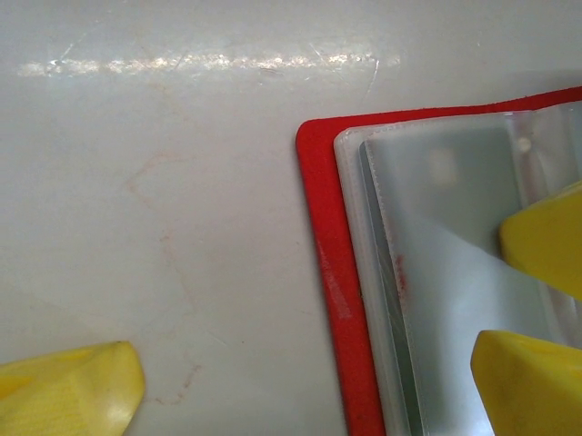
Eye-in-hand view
Query: distance camera pixel column 302, row 166
(Unit: centimeters) Digits only.
Result: 10.5
Query: How distant is pixel column 302, row 166 from pixel column 456, row 226, in centimeters? Digits only.
Result: 5.1
Query: How far off is pixel column 362, row 360 from pixel column 444, row 281, in centimeters? Digits only.
Result: 3.4
Query: Work out how far pixel column 146, row 333 is from pixel column 139, row 204. (Unit: centimeters) Digits only.
Result: 3.4
Query: Report the depth value at pixel column 146, row 333. (Unit: centimeters) Digits only.
Result: 9.2
Query: Report the depth value at pixel column 72, row 137. (Unit: centimeters) Digits only.
Result: 9.3
